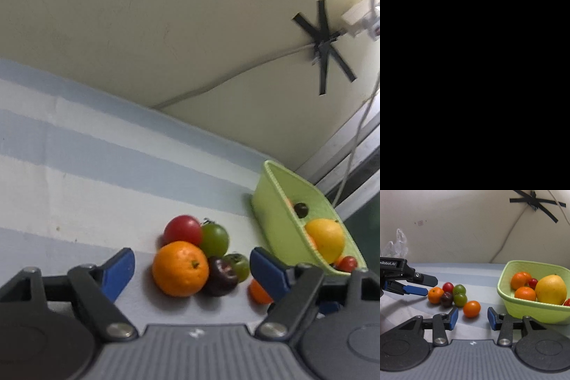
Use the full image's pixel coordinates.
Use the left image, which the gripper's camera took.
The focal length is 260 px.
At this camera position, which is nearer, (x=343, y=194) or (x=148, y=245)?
(x=148, y=245)

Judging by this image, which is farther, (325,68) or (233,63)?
(325,68)

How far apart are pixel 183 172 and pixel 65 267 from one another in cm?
18.3

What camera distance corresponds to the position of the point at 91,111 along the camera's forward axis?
27.3 centimetres

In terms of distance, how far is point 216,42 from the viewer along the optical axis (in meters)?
0.318

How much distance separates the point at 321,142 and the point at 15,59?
0.652 metres

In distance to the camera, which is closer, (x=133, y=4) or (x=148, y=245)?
(x=148, y=245)

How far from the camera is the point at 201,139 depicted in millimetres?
403

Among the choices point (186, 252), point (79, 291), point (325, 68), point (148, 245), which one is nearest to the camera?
point (79, 291)

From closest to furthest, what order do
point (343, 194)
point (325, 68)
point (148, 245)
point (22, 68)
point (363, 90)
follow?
point (148, 245) < point (22, 68) < point (325, 68) < point (363, 90) < point (343, 194)

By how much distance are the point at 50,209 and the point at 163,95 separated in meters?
0.264

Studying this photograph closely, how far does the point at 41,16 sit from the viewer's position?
0.212 m

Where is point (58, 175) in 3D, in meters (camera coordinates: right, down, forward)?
(-0.100, -0.011, 0.178)

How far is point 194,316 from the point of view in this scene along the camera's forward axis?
0.541ft

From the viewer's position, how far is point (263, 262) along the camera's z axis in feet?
0.401

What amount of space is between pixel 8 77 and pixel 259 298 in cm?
34.8

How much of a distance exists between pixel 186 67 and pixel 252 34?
0.110 metres

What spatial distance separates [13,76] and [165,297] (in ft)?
0.928

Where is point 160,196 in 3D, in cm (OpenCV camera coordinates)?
(-2.7, 0.6, 23.8)

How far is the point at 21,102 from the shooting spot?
208mm

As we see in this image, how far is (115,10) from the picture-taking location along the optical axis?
244 mm

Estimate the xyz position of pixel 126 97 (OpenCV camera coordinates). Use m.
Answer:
(-0.091, -0.132, 0.348)

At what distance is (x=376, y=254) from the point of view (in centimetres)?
45.6
